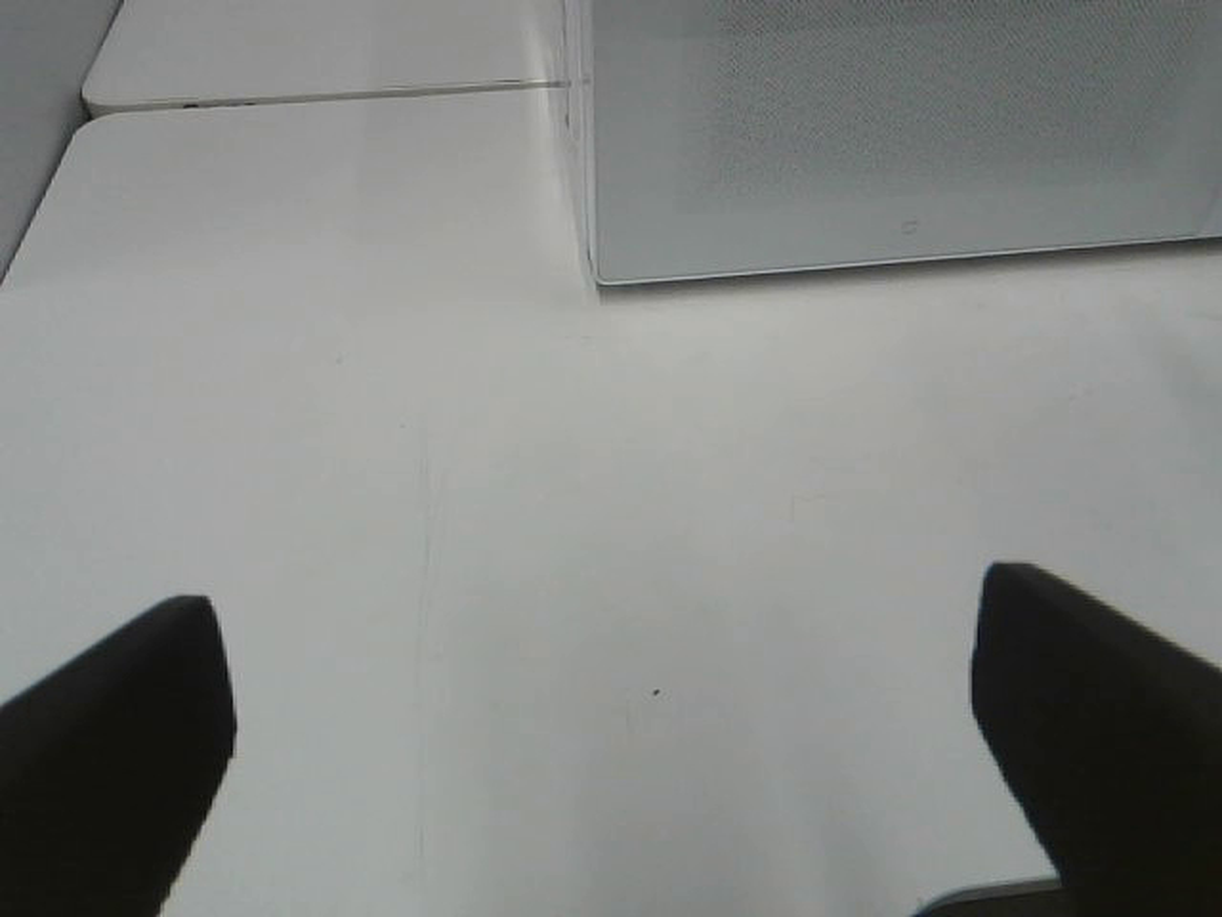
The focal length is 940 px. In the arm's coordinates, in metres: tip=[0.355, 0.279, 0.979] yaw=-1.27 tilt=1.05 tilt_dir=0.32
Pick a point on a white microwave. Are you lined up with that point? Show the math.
White microwave: pixel (753, 134)
Spot straight below the gripper: below the image
Gap right in the image ≈ 0.070 m
Gap up in the image ≈ 0.352 m
Image right, in the arm's axes = (cos(yaw), sin(yaw)) = (cos(-1.27), sin(-1.27)) = (0.296, -0.955)
Image up, in the arm's axes = (-sin(yaw), cos(yaw)) = (0.955, 0.296)
Move = gap right × image right + gap up × image up = 0.070 × (0.296, -0.955) + 0.352 × (0.955, 0.296) = (0.357, 0.037) m
Target = tip + move = (0.355, 0.279) + (0.357, 0.037) = (0.712, 0.316) m
Distance to move = √(0.357² + 0.037²) = 0.359 m
Lined up (within 0.02 m)? 0.359 ≥ 0.02, so no
